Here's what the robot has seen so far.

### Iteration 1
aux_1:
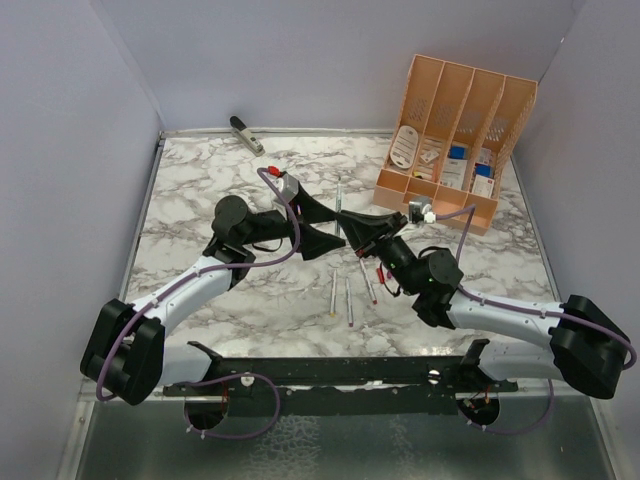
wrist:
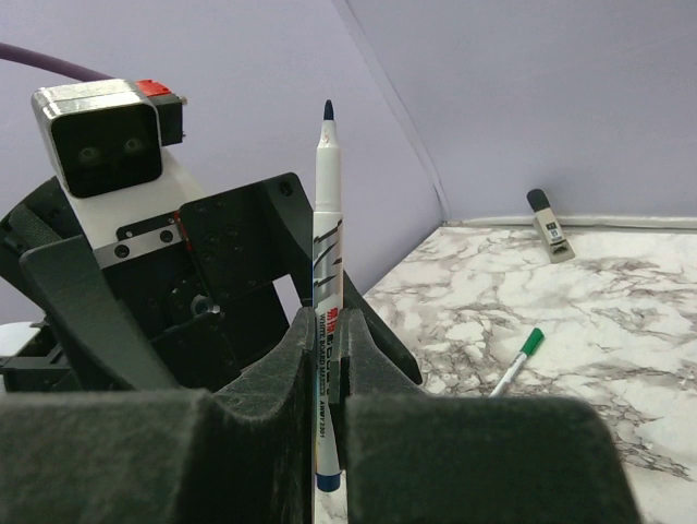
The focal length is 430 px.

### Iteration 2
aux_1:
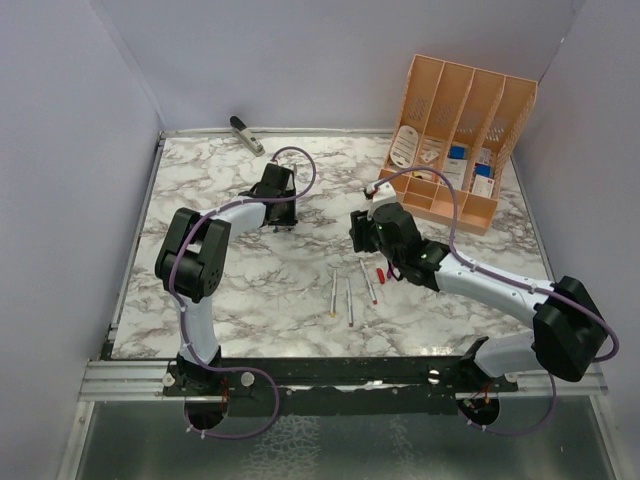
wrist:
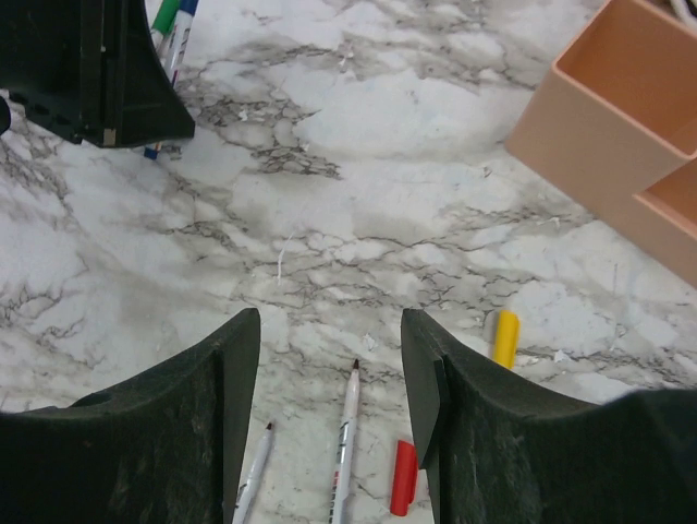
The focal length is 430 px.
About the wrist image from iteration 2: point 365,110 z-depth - 32 cm
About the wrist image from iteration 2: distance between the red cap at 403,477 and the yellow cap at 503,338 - 10 cm
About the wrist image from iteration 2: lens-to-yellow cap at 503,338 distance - 27 cm
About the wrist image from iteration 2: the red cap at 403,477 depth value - 25 cm
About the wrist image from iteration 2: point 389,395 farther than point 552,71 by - 5 cm
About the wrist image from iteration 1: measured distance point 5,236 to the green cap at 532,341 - 49 cm
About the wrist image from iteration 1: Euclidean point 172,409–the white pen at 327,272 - 11 cm
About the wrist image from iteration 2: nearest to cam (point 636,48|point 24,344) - point 636,48
